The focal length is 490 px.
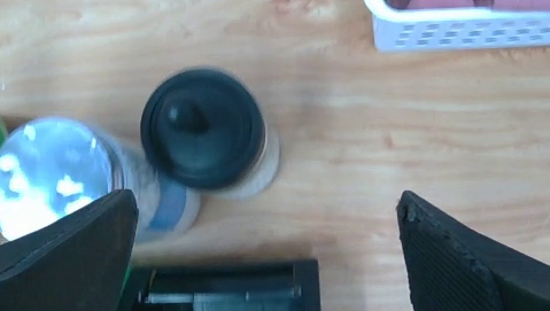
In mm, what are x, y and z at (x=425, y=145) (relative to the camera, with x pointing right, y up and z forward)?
(105, 7, 343)

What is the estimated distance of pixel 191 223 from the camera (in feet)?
1.112

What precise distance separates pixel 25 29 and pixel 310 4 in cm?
22.3

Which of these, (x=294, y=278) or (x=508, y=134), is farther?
(x=508, y=134)

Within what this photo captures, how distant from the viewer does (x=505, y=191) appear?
335 millimetres

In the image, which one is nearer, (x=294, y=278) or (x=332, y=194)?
(x=294, y=278)

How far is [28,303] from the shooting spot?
9.1cm

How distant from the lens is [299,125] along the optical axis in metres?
0.353

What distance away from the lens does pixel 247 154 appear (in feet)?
0.804

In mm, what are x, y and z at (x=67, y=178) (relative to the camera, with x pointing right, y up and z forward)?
(-87, -10, 209)

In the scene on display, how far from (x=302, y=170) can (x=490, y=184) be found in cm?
12.9

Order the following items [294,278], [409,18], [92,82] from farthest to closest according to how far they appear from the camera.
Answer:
[92,82] → [294,278] → [409,18]

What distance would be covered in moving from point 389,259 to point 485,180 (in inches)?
3.35

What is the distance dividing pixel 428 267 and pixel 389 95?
25.0 cm

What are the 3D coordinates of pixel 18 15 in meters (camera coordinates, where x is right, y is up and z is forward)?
(-0.202, 0.110, 0.385)

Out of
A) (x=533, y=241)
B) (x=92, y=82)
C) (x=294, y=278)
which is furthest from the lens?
(x=92, y=82)

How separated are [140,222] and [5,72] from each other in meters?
0.216

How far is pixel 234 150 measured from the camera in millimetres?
243

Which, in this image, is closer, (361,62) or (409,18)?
(409,18)

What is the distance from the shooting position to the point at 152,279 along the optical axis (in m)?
0.311

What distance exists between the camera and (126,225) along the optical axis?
14.4 centimetres

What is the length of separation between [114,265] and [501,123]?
29.3 cm

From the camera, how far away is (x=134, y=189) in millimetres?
229
